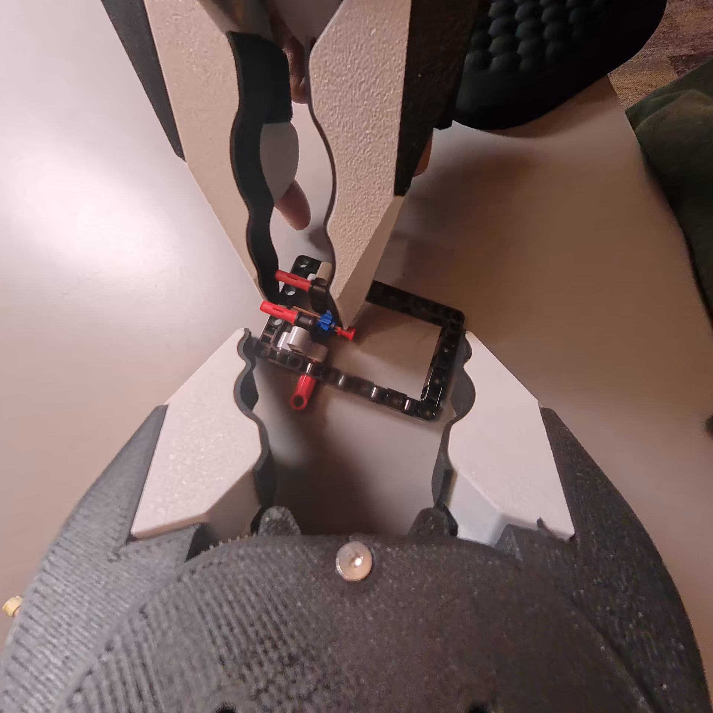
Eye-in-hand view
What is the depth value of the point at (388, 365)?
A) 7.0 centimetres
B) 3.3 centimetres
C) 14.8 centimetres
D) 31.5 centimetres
C
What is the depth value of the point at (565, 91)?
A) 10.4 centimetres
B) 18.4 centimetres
B
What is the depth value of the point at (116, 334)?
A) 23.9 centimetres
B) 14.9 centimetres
B
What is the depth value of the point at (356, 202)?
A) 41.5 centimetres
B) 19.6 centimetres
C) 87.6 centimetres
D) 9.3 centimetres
D
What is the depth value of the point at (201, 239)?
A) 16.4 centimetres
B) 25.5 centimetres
A
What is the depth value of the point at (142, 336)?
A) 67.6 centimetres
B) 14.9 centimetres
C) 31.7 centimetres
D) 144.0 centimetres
B
